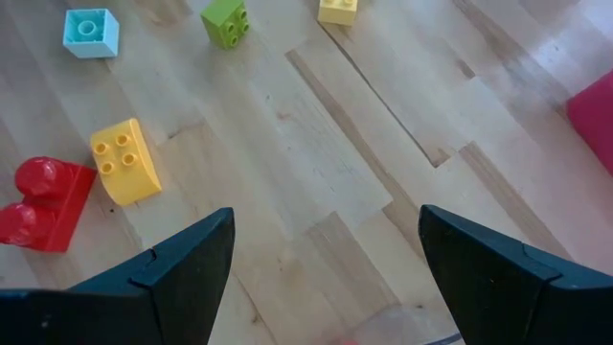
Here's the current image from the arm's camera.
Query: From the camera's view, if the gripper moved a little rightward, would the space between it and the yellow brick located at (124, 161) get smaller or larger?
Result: Larger.
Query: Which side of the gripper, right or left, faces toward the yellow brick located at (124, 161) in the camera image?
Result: Left.
